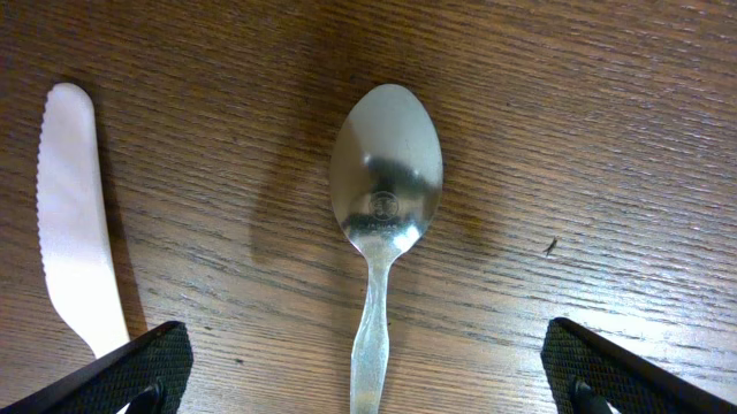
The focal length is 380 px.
- Ignoring left-right and up-down, how far ahead of the fingers along the tool axis is the utensil at x=73, y=228? Say it as you would aloud.
- two centimetres
- What is the separation between the fingertips and the spoon at x=387, y=159? Say it as you would aloud.
- five centimetres
- To point the jaws dead-on at the utensil at x=73, y=228, how much should they move horizontally and vertically in the tool frame? Say it as you would aloud.
- nine centimetres to the left and two centimetres up
